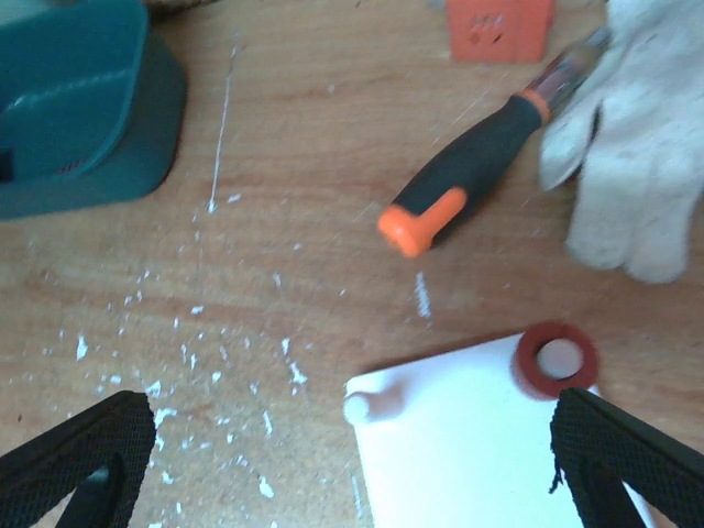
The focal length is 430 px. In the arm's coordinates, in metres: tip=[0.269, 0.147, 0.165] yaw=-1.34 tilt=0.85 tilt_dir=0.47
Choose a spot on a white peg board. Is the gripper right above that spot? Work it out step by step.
White peg board: at (484, 451)
Where the gripper would land: (427, 413)
Gap right in the image ≈ 0.027 m
Gap up in the image ≈ -0.018 m
Image right, in the arm's axes = (cos(yaw), sin(yaw)) = (cos(-1.34), sin(-1.34)) = (0.229, -0.973)
Image up, in the arm's axes = (-sin(yaw), cos(yaw)) = (0.973, 0.229)
Move = gap right · image right + gap up · image up = 0.027 · (0.229, -0.973) + (-0.018) · (0.973, 0.229) = (-0.011, -0.030) m
Target = tip + move = (0.269, 0.147) + (-0.011, -0.030) = (0.258, 0.117) m
Distance to move = √((-0.011)² + (-0.030)²) = 0.032 m
Lined up (within 0.02 m)? 0.032 ≥ 0.02, so no
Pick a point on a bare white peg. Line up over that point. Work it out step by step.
Bare white peg: at (359, 408)
Where the gripper would land: (427, 413)
Gap right in the image ≈ -0.019 m
Gap up in the image ≈ 0.001 m
Image right, in the arm's axes = (cos(yaw), sin(yaw)) = (cos(-1.34), sin(-1.34)) = (0.229, -0.973)
Image up, in the arm's axes = (-sin(yaw), cos(yaw)) = (0.973, 0.229)
Move = gap right · image right + gap up · image up = -0.019 · (0.229, -0.973) + 0.001 · (0.973, 0.229) = (-0.003, 0.019) m
Target = tip + move = (0.269, 0.147) + (-0.003, 0.019) = (0.266, 0.166) m
Distance to move = √((-0.003)² + 0.019²) = 0.019 m
Lined up before the move (within 0.02 m)? 0.019 < 0.02, so yes
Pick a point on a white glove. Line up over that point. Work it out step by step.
White glove: at (633, 165)
Where the gripper would land: (427, 413)
Gap right in the image ≈ 0.109 m
Gap up in the image ≈ 0.111 m
Image right, in the arm's axes = (cos(yaw), sin(yaw)) = (cos(-1.34), sin(-1.34)) = (0.229, -0.973)
Image up, in the arm's axes = (-sin(yaw), cos(yaw)) = (0.973, 0.229)
Move = gap right · image right + gap up · image up = 0.109 · (0.229, -0.973) + 0.111 · (0.973, 0.229) = (0.133, -0.081) m
Target = tip + move = (0.269, 0.147) + (0.133, -0.081) = (0.402, 0.066) m
Distance to move = √(0.133² + (-0.081)²) = 0.156 m
Lined up before the move (within 0.02 m)? 0.156 ≥ 0.02, so no
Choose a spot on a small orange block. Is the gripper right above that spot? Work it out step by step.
Small orange block: at (497, 24)
Where the gripper would land: (427, 413)
Gap right in the image ≈ 0.060 m
Gap up in the image ≈ 0.221 m
Image right, in the arm's axes = (cos(yaw), sin(yaw)) = (cos(-1.34), sin(-1.34)) = (0.229, -0.973)
Image up, in the arm's axes = (-sin(yaw), cos(yaw)) = (0.973, 0.229)
Move = gap right · image right + gap up · image up = 0.060 · (0.229, -0.973) + 0.221 · (0.973, 0.229) = (0.229, -0.008) m
Target = tip + move = (0.269, 0.147) + (0.229, -0.008) = (0.498, 0.139) m
Distance to move = √(0.229² + (-0.008)²) = 0.229 m
Lined up (within 0.02 m)? 0.229 ≥ 0.02, so no
